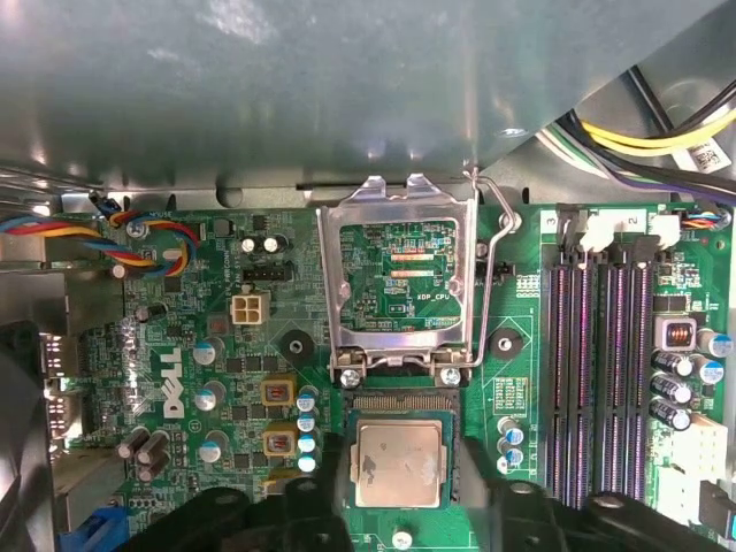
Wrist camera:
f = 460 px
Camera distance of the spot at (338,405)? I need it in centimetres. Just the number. 16.5
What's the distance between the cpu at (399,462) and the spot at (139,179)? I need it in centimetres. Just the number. 12.8
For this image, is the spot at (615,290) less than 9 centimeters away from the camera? no
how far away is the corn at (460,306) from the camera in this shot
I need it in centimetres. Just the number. not in this picture
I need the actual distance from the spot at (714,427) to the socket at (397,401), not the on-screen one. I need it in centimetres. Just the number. 10.7
